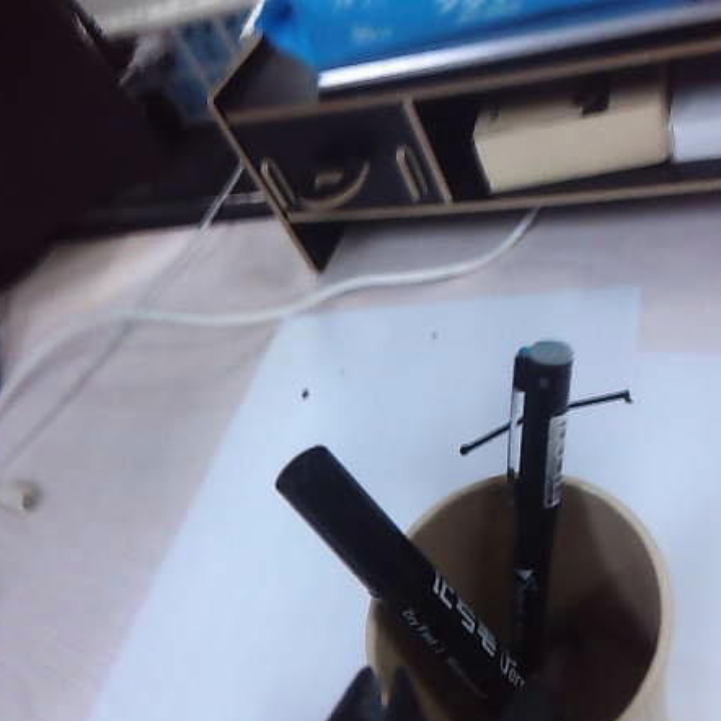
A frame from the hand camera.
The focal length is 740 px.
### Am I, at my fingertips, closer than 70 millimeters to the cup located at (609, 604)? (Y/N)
N

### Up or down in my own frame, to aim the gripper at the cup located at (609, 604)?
down

